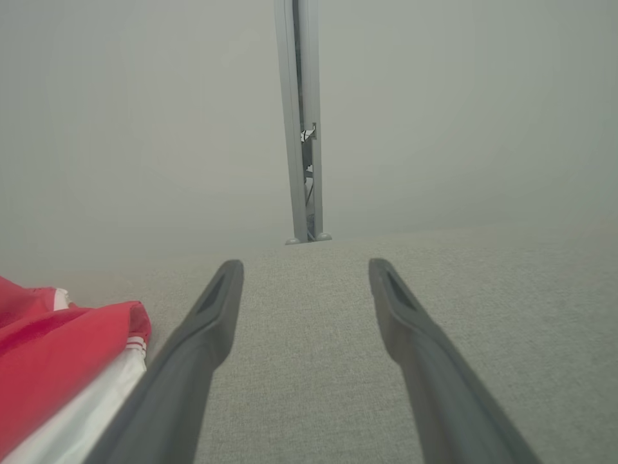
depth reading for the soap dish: soap dish not found
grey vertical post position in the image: <302, 128>
